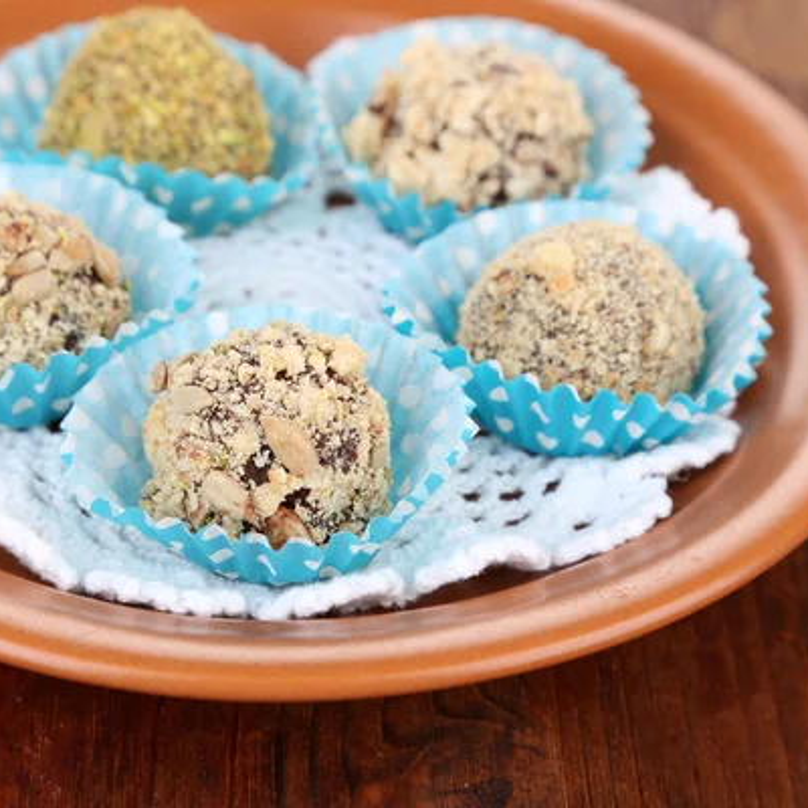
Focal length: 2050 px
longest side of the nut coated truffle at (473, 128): 0.042m
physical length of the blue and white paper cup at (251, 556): 0.062m
